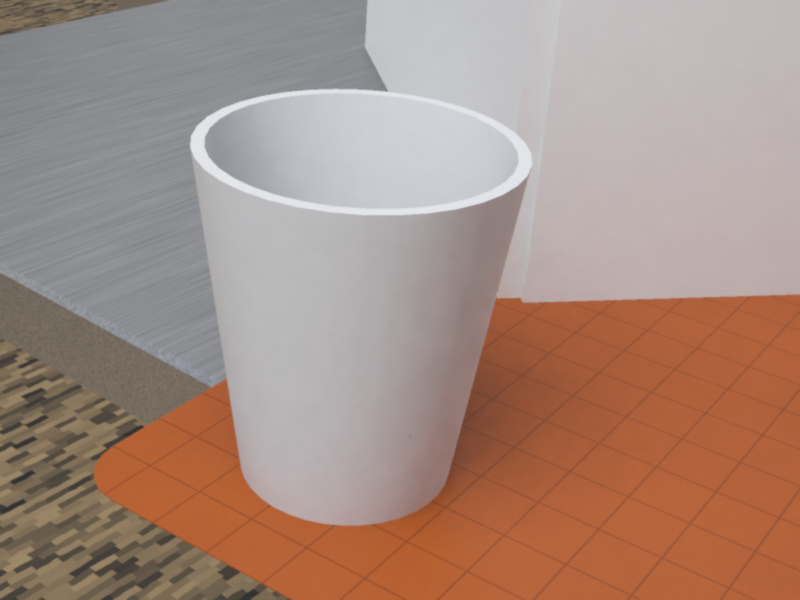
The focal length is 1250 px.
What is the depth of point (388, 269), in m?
0.256
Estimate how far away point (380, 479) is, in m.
0.291
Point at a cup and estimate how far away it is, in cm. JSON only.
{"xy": [353, 287], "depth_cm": 25.8}
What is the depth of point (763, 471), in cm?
32.9
